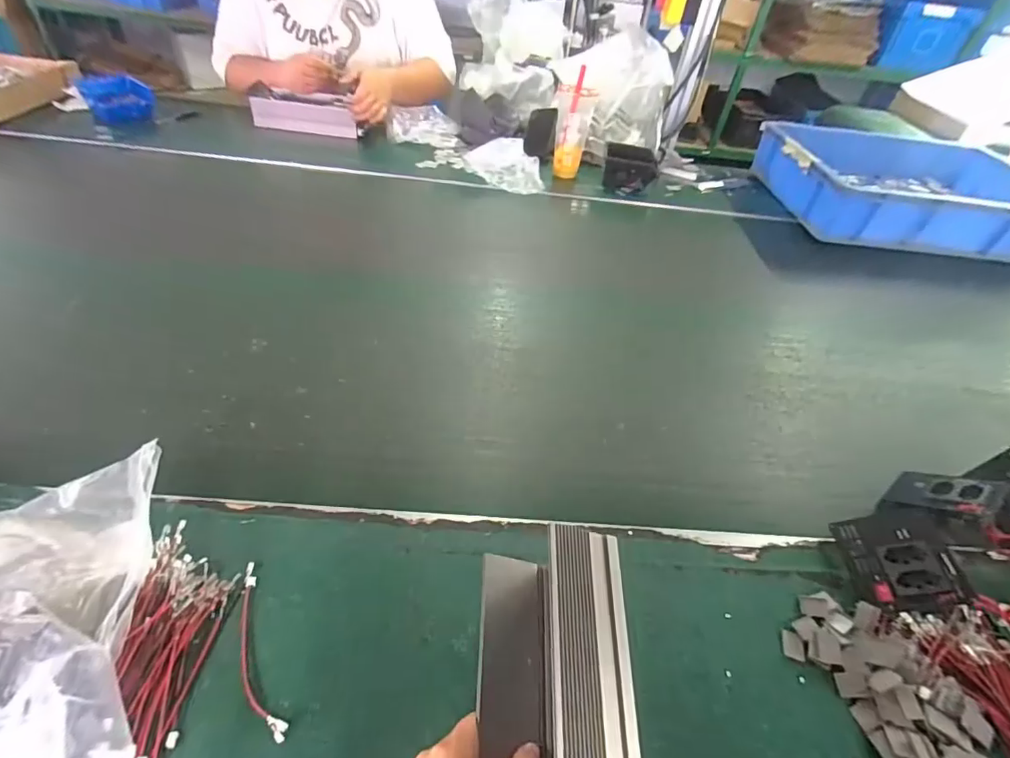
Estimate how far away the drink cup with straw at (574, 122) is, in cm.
113.2
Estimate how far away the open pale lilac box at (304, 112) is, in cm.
118.6
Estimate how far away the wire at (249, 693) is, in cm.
41.5
